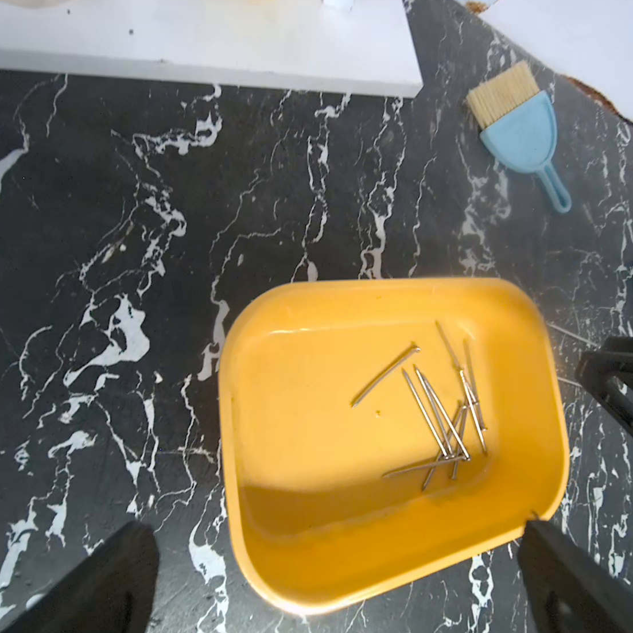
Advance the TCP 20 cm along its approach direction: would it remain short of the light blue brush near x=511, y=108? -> yes
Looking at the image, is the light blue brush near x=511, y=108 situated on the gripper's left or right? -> right
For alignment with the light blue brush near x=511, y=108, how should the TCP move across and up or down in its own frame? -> right by 18.2 cm / up by 9.5 cm
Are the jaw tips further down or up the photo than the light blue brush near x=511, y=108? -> down
